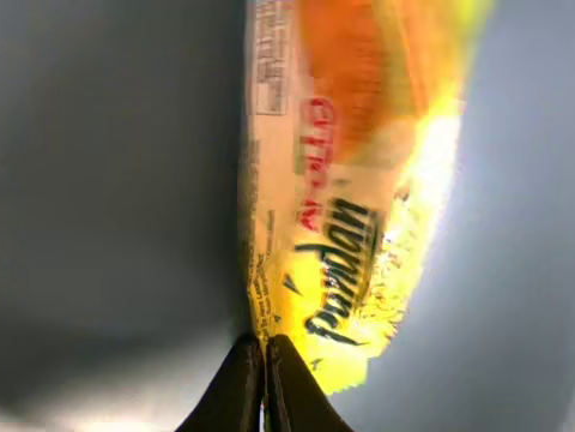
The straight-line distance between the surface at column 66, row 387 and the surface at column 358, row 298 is 72 millimetres.
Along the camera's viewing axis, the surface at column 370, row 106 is 79 millimetres out.
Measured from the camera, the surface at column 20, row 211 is 78 millimetres away.
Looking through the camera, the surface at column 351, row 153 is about 82 millimetres away.
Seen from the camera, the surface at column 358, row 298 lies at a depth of 91 millimetres.
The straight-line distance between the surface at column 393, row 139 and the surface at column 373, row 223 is 18 millimetres.
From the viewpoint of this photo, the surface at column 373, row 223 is 87 millimetres away.
